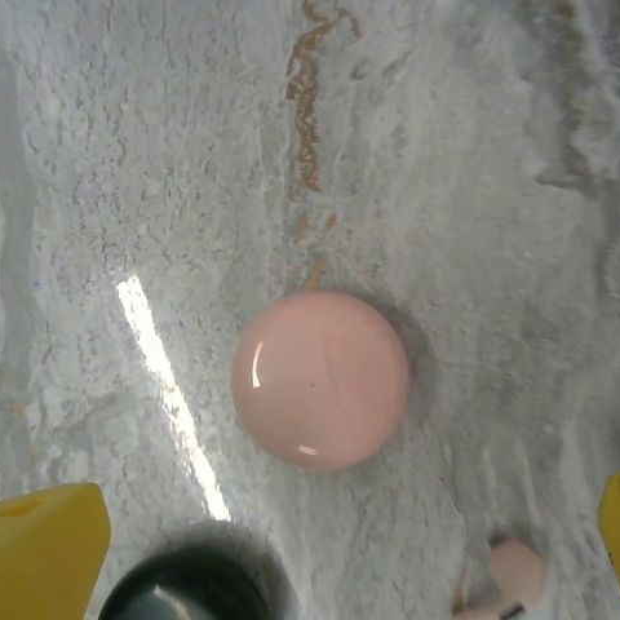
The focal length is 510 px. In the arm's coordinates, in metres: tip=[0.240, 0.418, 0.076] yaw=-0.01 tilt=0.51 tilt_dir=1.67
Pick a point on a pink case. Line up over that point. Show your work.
Pink case: at (322, 377)
Where the gripper would land: (362, 452)
Offset right in the picture ≈ -0.010 m
Offset up in the picture ≈ 0.021 m
Picture right, in the arm's axes = (cos(yaw), sin(yaw)) = (cos(-0.01), sin(-0.01)) = (1.000, -0.010)
Picture up, in the arm's axes = (-sin(yaw), cos(yaw)) = (0.010, 1.000)
Move = offset right * picture right + offset up * picture up = -0.010 * (1.000, -0.010) + 0.021 * (0.010, 1.000) = (-0.010, 0.021) m
Goal = tip + move = (0.240, 0.418) + (-0.010, 0.021) = (0.230, 0.439) m
Distance to move = sqrt((-0.010)^2 + 0.021^2) = 0.023 m
Lined up before moving (within 0.02 m)? 0.023 >= 0.02, so no
